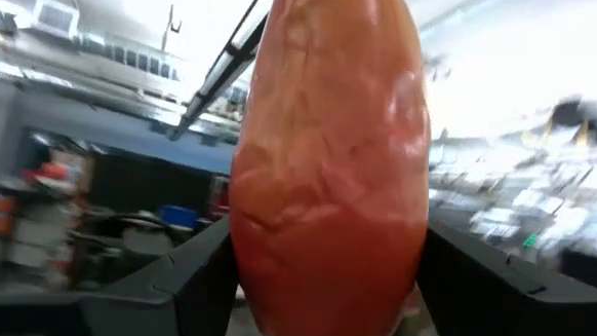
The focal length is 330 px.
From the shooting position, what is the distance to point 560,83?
3.096 metres

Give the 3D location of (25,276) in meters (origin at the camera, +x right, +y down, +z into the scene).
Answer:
(-1.843, 0.733, 2.160)

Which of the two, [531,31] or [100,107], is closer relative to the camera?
[531,31]

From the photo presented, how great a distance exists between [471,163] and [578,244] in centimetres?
144.3

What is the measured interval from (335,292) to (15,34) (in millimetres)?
4764

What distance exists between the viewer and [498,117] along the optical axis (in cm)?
392.6

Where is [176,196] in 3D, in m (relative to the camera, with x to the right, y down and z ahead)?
(-1.638, 0.387, 4.409)

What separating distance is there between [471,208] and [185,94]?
4095mm

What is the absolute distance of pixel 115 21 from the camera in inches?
131.10

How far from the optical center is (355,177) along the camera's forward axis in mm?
74

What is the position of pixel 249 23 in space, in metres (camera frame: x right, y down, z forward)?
(-0.255, -0.756, 1.719)

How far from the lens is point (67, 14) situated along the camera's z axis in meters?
3.202

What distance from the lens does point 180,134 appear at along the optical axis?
4.891 meters

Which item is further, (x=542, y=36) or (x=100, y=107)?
(x=100, y=107)

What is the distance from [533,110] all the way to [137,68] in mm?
4478

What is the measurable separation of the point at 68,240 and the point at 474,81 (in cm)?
389.2

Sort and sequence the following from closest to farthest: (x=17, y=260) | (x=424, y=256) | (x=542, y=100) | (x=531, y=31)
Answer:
1. (x=424, y=256)
2. (x=17, y=260)
3. (x=531, y=31)
4. (x=542, y=100)

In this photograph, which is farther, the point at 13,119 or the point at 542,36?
the point at 13,119

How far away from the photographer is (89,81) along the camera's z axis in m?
4.209

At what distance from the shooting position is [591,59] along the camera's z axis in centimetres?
271.5

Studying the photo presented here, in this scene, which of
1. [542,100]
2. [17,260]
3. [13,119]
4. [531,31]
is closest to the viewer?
[17,260]

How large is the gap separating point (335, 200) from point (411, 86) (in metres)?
0.032

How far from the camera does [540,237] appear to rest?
4.038 metres
